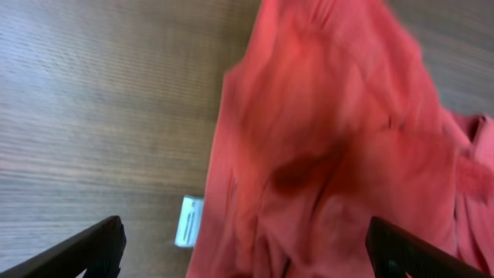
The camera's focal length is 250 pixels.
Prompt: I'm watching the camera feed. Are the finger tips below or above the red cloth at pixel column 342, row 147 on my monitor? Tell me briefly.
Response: In the picture, the finger tips are below the red cloth at pixel column 342, row 147.

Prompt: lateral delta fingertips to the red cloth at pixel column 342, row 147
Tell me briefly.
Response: Looks like 0.072 meters right.

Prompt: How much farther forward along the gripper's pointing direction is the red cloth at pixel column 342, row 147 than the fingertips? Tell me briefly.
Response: Still 0.097 meters.

